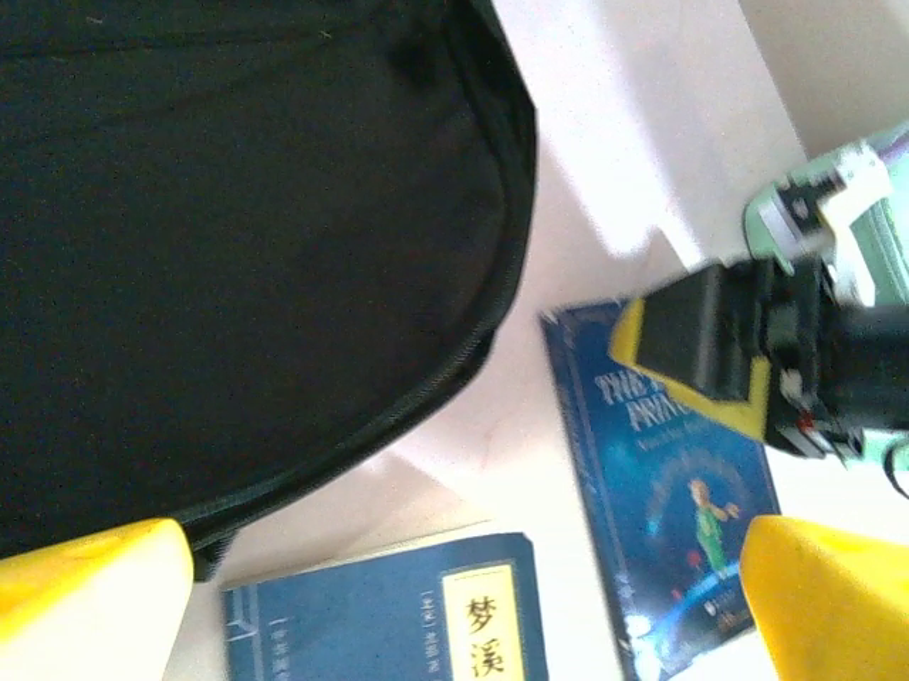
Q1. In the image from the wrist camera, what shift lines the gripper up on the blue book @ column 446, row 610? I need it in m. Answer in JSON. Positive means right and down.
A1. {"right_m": -0.006, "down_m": 0.137}

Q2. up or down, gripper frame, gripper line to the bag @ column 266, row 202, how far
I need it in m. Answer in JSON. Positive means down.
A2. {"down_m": -0.029}

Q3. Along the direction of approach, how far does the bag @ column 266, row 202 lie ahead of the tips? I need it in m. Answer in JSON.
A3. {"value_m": 0.136}

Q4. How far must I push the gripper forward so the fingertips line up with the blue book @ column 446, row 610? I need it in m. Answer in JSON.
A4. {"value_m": 0.096}

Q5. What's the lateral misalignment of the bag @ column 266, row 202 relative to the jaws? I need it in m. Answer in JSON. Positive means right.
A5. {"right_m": -0.072}

